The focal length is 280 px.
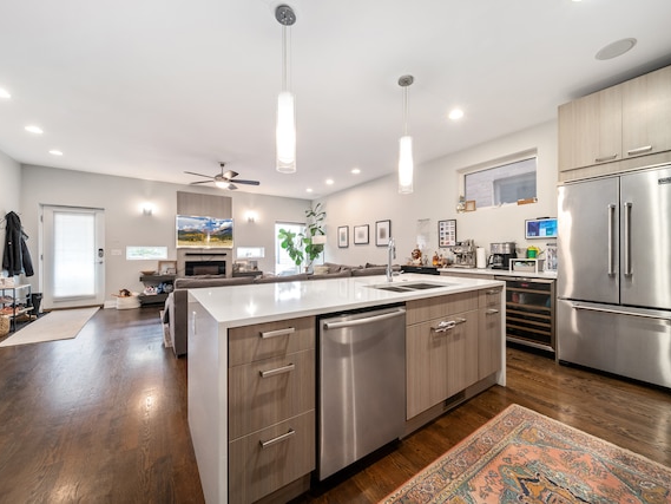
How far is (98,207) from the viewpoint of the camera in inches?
236

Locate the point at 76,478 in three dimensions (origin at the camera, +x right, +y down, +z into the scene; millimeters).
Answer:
(-1320, 1159, 1467)

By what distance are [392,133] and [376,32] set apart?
189 cm

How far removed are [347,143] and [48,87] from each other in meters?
3.31

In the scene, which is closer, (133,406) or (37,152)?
(133,406)

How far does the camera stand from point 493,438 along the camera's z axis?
5.53ft

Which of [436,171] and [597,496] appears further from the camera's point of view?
[436,171]

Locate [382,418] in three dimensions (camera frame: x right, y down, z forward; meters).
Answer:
(0.27, 0.93, 1.54)

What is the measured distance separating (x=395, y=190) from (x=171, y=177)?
490 cm

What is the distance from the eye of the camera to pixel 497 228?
13.1 ft

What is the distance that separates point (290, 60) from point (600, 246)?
3.25 meters

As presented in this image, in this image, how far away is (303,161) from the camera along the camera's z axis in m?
5.02

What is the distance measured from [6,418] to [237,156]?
3984mm

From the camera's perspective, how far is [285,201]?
8309 mm

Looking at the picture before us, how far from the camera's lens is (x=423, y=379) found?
176 cm

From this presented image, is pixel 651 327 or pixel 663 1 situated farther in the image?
pixel 651 327

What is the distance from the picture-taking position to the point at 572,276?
2.66 m

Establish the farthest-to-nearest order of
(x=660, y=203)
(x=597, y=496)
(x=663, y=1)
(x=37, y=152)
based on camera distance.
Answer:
(x=37, y=152) → (x=660, y=203) → (x=663, y=1) → (x=597, y=496)

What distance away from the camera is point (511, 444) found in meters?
1.62

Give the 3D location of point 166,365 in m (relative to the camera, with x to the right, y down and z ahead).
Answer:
(-1.72, 1.17, 2.92)

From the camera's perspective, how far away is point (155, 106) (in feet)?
10.4

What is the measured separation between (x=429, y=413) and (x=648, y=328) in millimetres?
2069

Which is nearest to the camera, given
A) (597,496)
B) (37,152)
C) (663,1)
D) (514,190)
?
(597,496)
